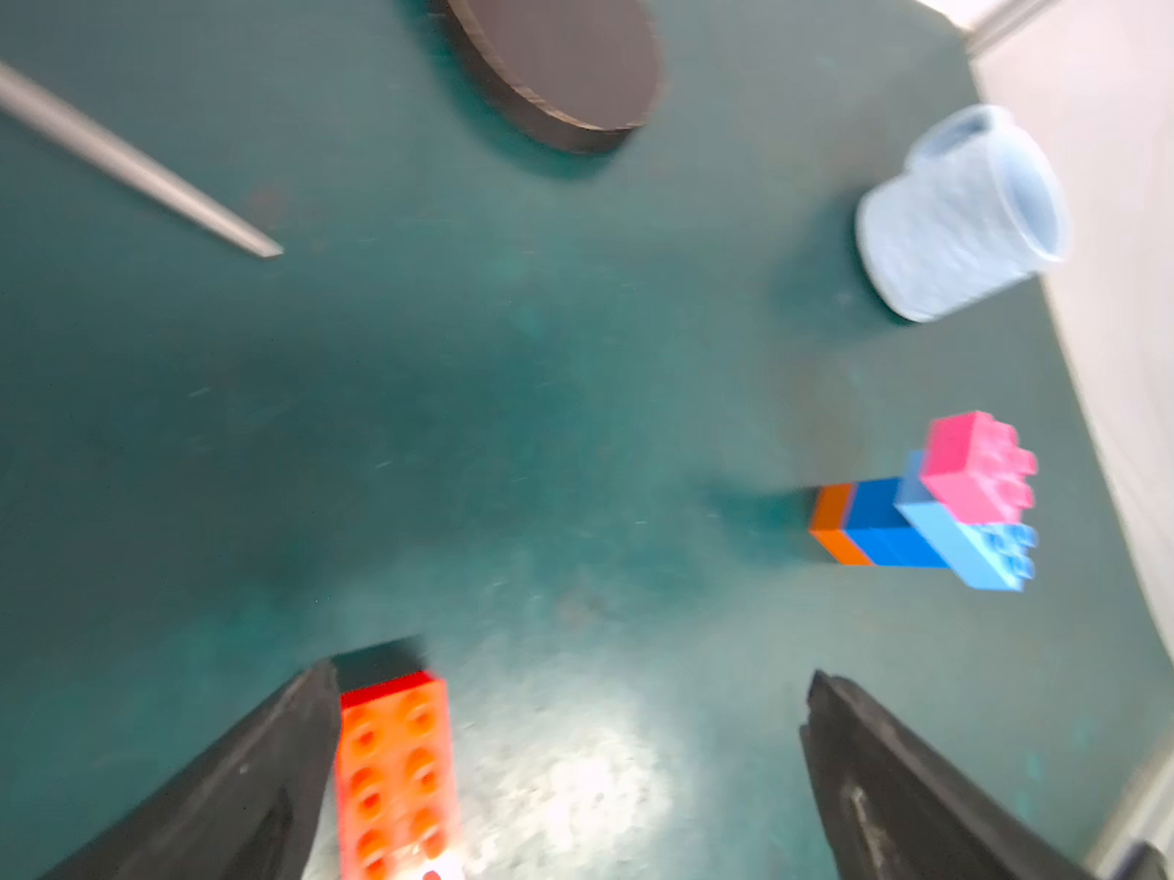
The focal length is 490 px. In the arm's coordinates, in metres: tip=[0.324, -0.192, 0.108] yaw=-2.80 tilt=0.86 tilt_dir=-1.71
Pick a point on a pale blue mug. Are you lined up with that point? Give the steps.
Pale blue mug: at (964, 224)
Spot straight below the gripper: (445, 643)
Error right in the image ≈ 0.285 m
Error up in the image ≈ 0.215 m
Image right, in the arm's axes = (cos(yaw), sin(yaw)) = (cos(-2.80), sin(-2.80)) = (-0.942, -0.335)
Image up, in the arm's axes = (-sin(yaw), cos(yaw)) = (0.335, -0.942)
Move = error right × image right + error up × image up = 0.285 × (-0.942, -0.335) + 0.215 × (0.335, -0.942) = (-0.196, -0.298) m
New position = tip + move = (0.324, -0.192) + (-0.196, -0.298) = (0.128, -0.490) m
Length of the move = √((-0.196)² + (-0.298)²) = 0.357 m
Lined up (within 0.02 m)? 0.357 ≥ 0.02, so no
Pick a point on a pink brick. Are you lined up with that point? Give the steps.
Pink brick: at (974, 474)
Spot straight below the gripper: (445, 643)
Error right in the image ≈ 0.179 m
Error up in the image ≈ 0.058 m
Image right, in the arm's axes = (cos(yaw), sin(yaw)) = (cos(-2.80), sin(-2.80)) = (-0.942, -0.335)
Image up, in the arm's axes = (-sin(yaw), cos(yaw)) = (0.335, -0.942)
Move = error right × image right + error up × image up = 0.179 × (-0.942, -0.335) + 0.058 × (0.335, -0.942) = (-0.149, -0.115) m
New position = tip + move = (0.324, -0.192) + (-0.149, -0.115) = (0.175, -0.307) m
Length of the move = √((-0.149)² + (-0.115)²) = 0.188 m
Lined up (within 0.02 m)? 0.188 ≥ 0.02, so no
